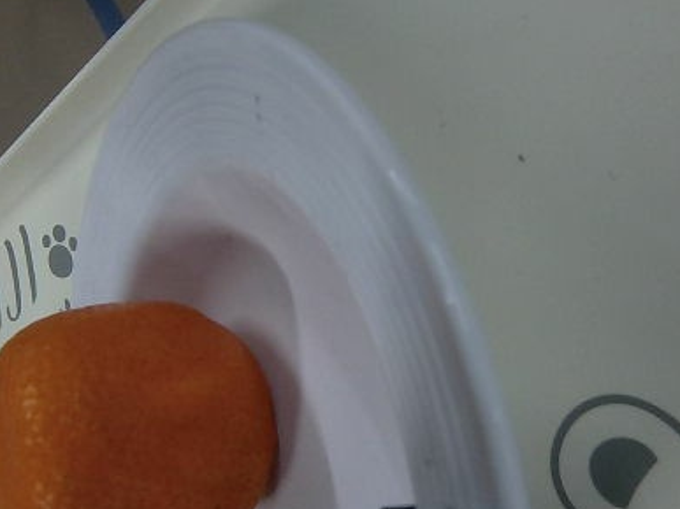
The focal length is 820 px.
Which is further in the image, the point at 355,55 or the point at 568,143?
the point at 355,55

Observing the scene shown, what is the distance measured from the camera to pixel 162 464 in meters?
0.199

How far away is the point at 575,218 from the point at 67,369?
123mm

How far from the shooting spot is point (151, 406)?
201 millimetres

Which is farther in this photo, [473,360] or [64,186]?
[64,186]

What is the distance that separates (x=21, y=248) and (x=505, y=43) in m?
0.210

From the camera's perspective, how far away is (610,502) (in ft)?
0.605

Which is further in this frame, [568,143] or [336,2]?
[336,2]

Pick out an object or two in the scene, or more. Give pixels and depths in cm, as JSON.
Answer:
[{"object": "tray", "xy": [643, 158], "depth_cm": 17.3}]

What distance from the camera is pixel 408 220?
4.86 inches

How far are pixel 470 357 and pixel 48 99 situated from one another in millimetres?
234

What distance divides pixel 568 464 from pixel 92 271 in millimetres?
146

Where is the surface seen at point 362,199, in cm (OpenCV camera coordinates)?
(0.4, -0.9, 13.1)

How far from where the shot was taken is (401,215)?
0.124 meters

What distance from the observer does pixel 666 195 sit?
171 mm

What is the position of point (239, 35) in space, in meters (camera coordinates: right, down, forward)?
(-0.020, -0.043, 0.162)

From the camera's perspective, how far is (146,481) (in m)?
0.196

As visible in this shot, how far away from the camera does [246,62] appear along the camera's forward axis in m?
0.161
